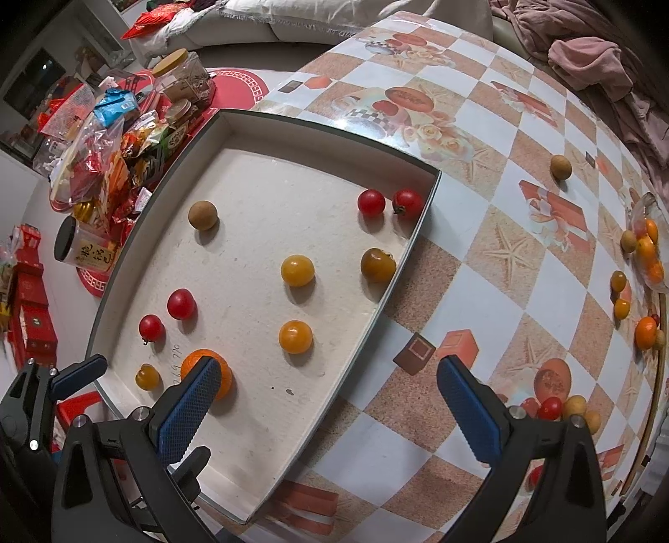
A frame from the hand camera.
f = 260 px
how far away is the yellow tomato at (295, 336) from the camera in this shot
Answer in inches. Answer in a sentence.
The camera is separated from the yellow tomato at (295, 336) by 6.2 in.
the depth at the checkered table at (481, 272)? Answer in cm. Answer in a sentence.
From the viewpoint of this photo, the checkered table at (481, 272) is 16.7 cm away.
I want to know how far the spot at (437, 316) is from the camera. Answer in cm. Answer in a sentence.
Measured from the camera, the spot at (437, 316) is 16.6 cm away.
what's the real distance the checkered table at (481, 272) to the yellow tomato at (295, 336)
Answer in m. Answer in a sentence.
Between the checkered table at (481, 272) and the yellow tomato at (295, 336), the distance is 0.141 m.
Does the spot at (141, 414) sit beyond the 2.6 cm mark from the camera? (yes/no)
Yes.
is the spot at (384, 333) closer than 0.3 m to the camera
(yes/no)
Yes.
